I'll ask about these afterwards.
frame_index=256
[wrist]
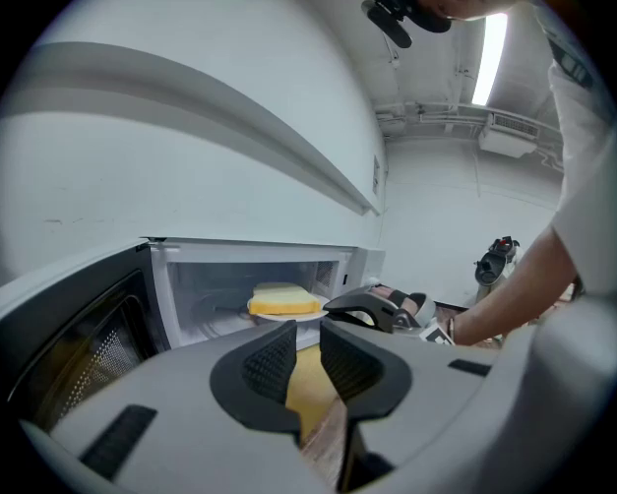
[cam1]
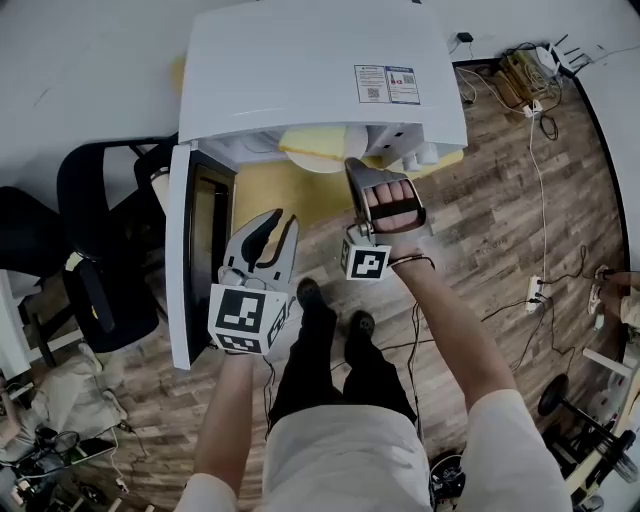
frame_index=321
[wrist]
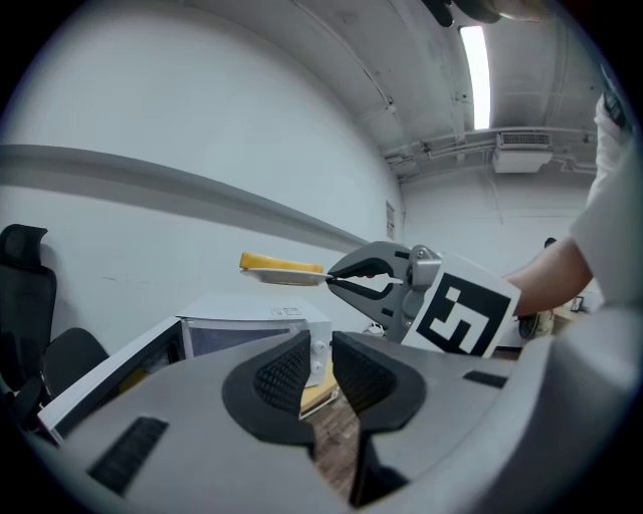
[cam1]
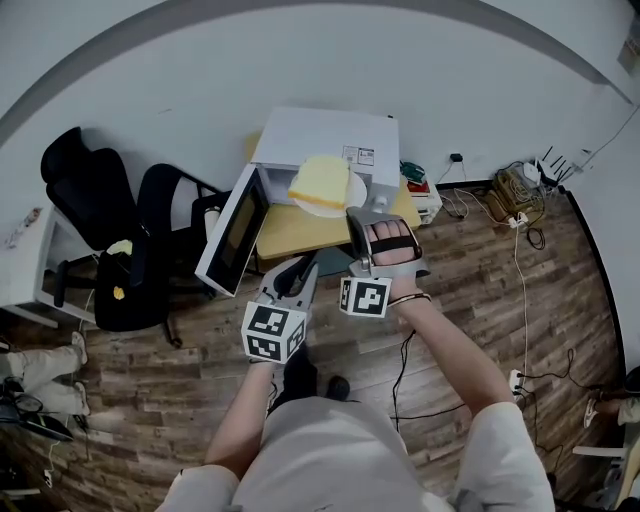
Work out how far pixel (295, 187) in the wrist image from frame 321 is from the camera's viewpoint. 95.4 cm
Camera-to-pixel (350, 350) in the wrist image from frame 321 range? 8.0 cm
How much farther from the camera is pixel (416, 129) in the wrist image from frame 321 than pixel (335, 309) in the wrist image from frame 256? 144.4 cm
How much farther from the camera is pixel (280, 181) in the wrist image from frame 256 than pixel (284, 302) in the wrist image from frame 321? 28.0 cm
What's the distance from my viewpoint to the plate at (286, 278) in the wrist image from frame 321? 19.5 cm
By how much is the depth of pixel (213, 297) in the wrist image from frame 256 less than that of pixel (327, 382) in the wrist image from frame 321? 8.7 cm
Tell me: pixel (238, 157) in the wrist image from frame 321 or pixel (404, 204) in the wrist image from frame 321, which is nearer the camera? Pixel (238, 157) in the wrist image from frame 321
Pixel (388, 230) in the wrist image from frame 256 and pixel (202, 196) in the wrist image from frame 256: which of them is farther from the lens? Pixel (388, 230) in the wrist image from frame 256
